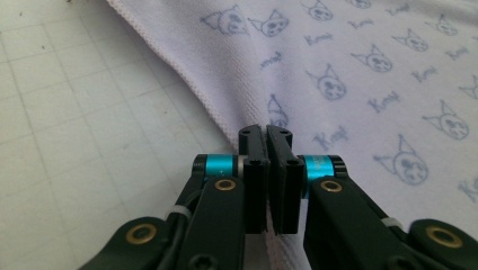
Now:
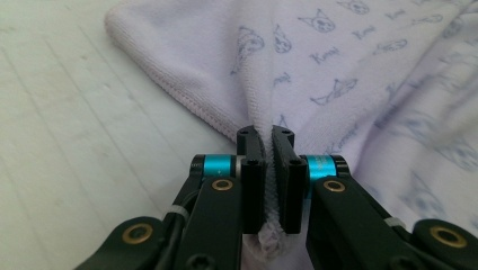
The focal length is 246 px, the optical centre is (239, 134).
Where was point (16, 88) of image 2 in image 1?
[90, 49]
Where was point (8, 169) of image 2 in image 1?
[84, 114]
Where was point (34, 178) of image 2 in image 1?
[105, 124]
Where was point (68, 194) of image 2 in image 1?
[133, 141]
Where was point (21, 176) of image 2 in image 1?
[95, 121]
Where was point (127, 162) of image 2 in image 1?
[185, 121]
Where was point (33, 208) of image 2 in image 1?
[104, 149]
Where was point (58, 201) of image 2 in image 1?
[124, 147]
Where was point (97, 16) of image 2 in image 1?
out of view
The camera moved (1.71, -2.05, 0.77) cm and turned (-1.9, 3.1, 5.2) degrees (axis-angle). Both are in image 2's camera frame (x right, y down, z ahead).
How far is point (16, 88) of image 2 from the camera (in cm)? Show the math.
In image 1: (90, 49)
Lens distortion: small
Corrected for the turn = (90, 49) rotated by (1.9, -3.1, -5.2) degrees = (61, 52)
Parallax in x = 61 − 16 = 45 px
Pixels from centre = 61 − 239 = -178 px
Depth = (focal length × move right − pixels from centre × move ahead) ÷ parallax = (246 × 1.71 − (-178) × 0.77) ÷ 45 = (420.66 − (-137.06)) ÷ 45 = 557.72 ÷ 45 = 12.4 cm
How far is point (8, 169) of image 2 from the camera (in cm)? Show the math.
In image 1: (84, 114)
Lens distortion: small
Corrected for the turn = (84, 114) rotated by (1.9, -3.1, -5.2) degrees = (63, 120)
Parallax in x = 63 − 8 = 55 px
Pixels from centre = 63 − 239 = -176 px
Depth = (focal length × move right − pixels from centre × move ahead) ÷ parallax = (246 × 1.71 − (-176) × 0.77) ÷ 55 = (420.66 − (-135.52)) ÷ 55 = 556.18 ÷ 55 = 10.1 cm
